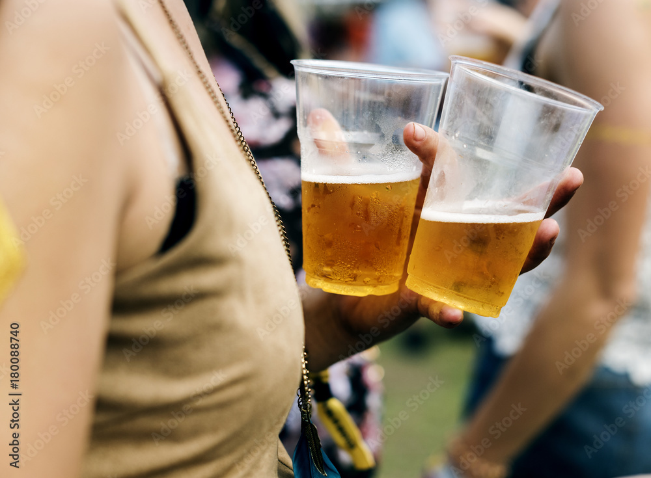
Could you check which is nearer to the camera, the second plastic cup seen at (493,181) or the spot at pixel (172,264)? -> The spot at pixel (172,264), I think.
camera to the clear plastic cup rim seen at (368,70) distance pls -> It's 42.9 centimeters away.
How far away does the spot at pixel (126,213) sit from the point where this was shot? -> Close to 33.5 centimeters.
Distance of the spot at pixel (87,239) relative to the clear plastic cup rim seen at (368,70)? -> Around 19.7 centimeters.
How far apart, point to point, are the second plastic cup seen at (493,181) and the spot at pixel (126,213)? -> Looks like 20.6 centimeters.
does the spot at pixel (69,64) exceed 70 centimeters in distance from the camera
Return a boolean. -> False
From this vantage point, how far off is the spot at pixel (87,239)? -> It's 31.9 centimeters away.
